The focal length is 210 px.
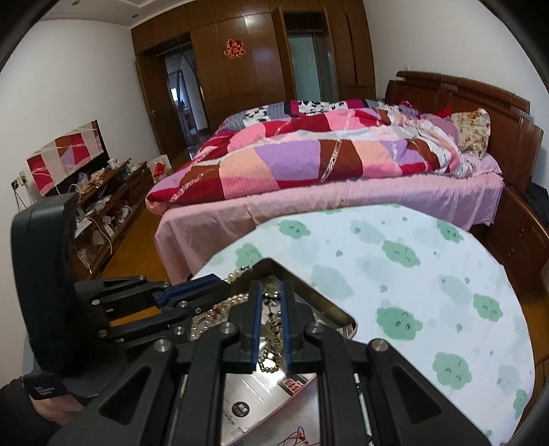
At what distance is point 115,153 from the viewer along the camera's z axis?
1.863 meters

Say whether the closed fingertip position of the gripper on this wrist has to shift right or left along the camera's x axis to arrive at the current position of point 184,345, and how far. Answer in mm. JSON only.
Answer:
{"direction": "left", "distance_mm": 35}

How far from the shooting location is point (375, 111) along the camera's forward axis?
104.3 cm

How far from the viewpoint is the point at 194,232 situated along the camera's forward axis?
80.4 cm

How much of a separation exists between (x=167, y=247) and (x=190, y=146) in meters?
3.462

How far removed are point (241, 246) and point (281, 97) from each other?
3016mm

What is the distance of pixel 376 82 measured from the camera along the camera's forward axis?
2274mm

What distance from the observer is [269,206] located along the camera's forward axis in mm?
758

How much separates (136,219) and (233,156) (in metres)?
1.490

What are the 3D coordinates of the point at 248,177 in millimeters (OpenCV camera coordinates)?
(-74, -212, 766)

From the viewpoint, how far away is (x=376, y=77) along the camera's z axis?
2.211 metres

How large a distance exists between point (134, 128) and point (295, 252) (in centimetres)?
303.0

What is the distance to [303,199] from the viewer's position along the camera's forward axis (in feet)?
2.463

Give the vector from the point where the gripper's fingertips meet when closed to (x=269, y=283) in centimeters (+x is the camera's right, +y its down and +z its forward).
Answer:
(0.1, 3.1, 15.6)

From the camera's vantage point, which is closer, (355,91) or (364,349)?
(364,349)

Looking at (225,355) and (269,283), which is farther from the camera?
(269,283)

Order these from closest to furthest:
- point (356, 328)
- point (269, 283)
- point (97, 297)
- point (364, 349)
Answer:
point (364, 349), point (97, 297), point (356, 328), point (269, 283)

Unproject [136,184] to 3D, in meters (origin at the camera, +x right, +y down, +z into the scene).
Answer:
(-1.339, -0.502, 1.790)

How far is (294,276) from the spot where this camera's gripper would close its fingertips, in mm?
121

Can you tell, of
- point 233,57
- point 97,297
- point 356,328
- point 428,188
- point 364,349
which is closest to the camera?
point 364,349

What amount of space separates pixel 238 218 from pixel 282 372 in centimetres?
62.8

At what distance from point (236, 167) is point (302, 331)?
2.549ft

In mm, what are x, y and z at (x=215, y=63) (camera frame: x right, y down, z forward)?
(-749, -2418, 2189)

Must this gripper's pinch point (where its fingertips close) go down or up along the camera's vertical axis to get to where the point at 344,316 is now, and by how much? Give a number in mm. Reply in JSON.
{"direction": "down", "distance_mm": 51}

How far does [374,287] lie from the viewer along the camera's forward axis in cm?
25.6

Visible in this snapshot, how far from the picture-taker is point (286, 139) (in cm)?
85.3

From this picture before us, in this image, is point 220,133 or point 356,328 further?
point 220,133
